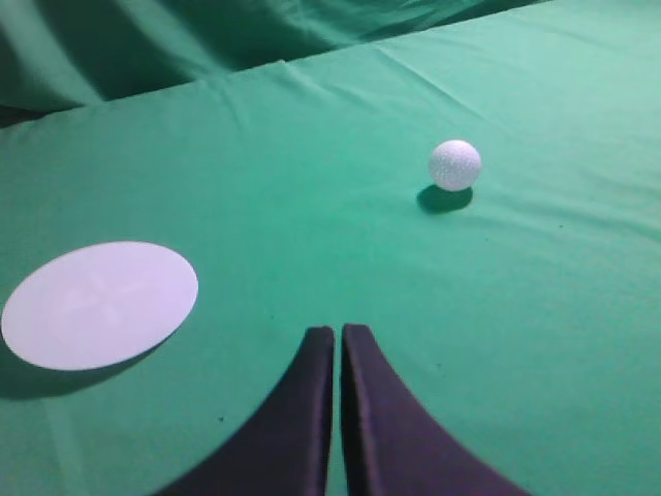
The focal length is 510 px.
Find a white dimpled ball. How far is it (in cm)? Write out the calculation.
Pixel: (455, 164)
Endpoints: (429, 166), (480, 166)
Apparent span = 480 - 429 = 51 px
Physical span ~ 3.9 cm
Depth = focal length * physical span / apparent span = 510 * 3.9 / 51 = 39.0 cm
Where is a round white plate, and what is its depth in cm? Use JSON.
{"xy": [104, 302], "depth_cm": 33.9}
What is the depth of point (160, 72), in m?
0.690
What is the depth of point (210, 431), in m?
0.261
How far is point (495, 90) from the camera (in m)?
0.563
